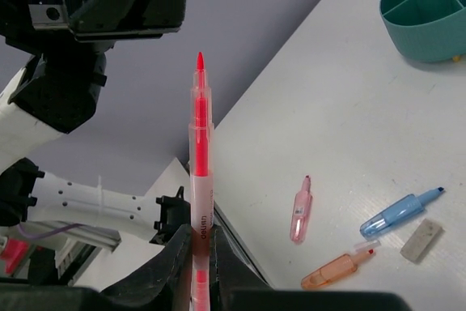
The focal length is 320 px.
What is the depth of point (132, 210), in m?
0.51
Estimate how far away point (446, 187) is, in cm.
40.0
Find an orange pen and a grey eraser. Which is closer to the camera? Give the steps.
Orange pen: pixel (342, 266), depth ≈ 44.0 cm
Grey eraser: pixel (414, 250), depth ≈ 38.9 cm
Comparison: 38.9 < 44.0
Closer: grey eraser
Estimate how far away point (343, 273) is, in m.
0.44
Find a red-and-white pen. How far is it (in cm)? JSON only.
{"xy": [201, 127], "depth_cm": 12.4}
